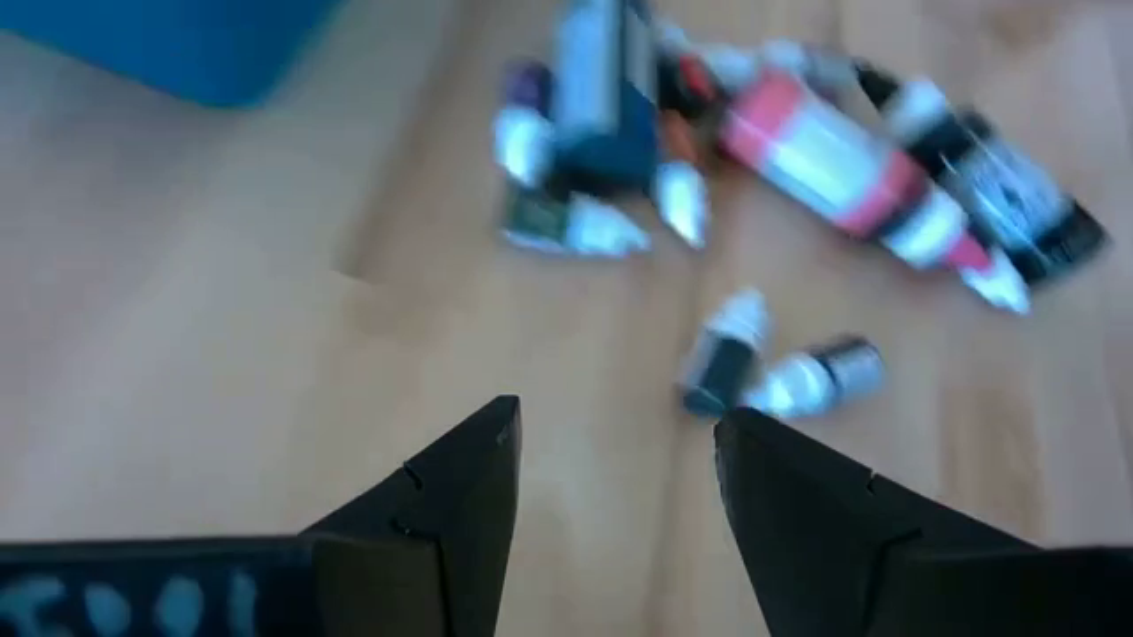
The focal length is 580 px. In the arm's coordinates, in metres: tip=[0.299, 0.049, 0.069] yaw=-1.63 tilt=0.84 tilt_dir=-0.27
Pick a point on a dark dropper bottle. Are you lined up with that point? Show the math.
Dark dropper bottle: at (1029, 214)
Spot straight below the gripper: (554, 490)
Gap right in the image ≈ 0.181 m
Gap up in the image ≈ 0.105 m
Image right, in the arm's axes = (cos(yaw), sin(yaw)) = (cos(-1.63), sin(-1.63)) = (-0.059, -0.998)
Image up, in the arm's axes = (-sin(yaw), cos(yaw)) = (0.998, -0.059)
Move = gap right * image right + gap up * image up = 0.181 * (-0.059, -0.998) + 0.105 * (0.998, -0.059) = (0.094, -0.187) m
New position = tip + move = (0.299, 0.049) + (0.094, -0.187) = (0.393, -0.138) m
Length of the move = sqrt(0.094^2 + (-0.187)^2) = 0.209 m
Lined up (within 0.02 m)? 0.209 >= 0.02, so no
